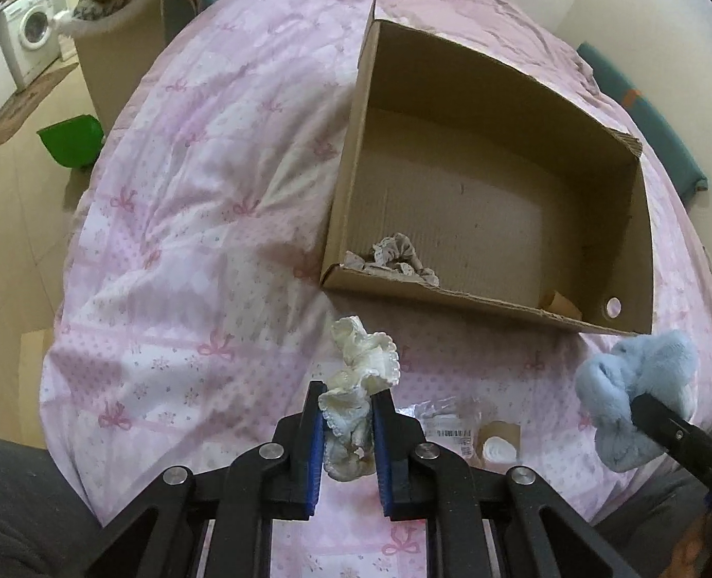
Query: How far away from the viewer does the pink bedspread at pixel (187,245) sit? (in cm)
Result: I'd estimate 20.5 centimeters.
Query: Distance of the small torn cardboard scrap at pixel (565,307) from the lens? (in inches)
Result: Around 10.5 inches.
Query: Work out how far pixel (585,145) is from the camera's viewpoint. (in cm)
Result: Roughly 22.7 centimeters.
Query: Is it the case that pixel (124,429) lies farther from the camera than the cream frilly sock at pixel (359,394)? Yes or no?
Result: yes
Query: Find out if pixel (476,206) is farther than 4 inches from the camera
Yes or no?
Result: yes
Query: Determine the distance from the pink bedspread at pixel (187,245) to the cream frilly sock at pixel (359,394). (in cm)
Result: Straight line: 17.6 centimeters.
